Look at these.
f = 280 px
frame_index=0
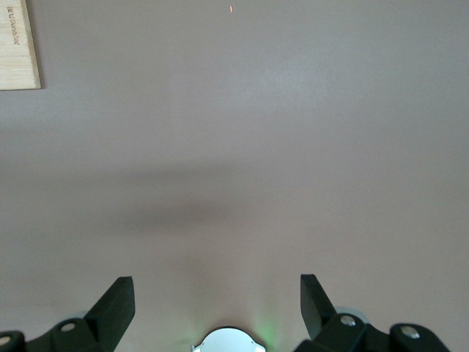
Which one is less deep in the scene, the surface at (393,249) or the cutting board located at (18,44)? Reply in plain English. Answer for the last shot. The cutting board located at (18,44), it seems.
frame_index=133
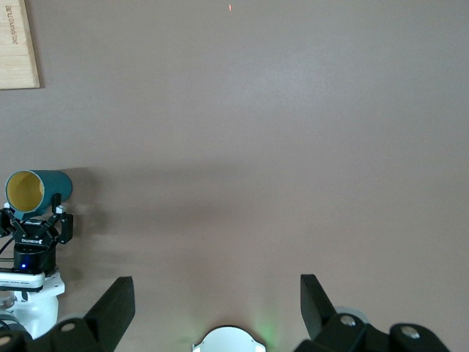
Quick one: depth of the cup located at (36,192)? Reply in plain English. Its depth is about 23.2 inches.
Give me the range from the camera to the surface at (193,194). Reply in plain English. Roughly 25.5 inches from the viewpoint.
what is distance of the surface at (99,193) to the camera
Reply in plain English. Around 25.6 inches.
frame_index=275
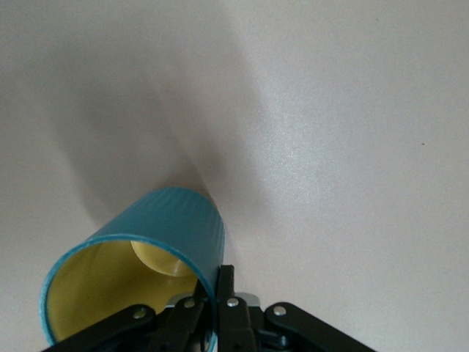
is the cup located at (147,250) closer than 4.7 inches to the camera No.
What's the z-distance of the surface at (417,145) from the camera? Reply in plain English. 8.1 inches from the camera.
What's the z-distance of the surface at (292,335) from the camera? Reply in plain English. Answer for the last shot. Approximately 3.8 inches.
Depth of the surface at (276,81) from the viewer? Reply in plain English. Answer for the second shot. The camera is 23.3 inches from the surface at (276,81).
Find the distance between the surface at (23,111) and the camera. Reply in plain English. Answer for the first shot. It's 24.1 inches away.
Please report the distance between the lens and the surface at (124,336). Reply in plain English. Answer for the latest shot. The depth is 3.9 inches.
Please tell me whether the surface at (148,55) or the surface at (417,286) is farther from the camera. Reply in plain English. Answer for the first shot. The surface at (417,286) is further away.
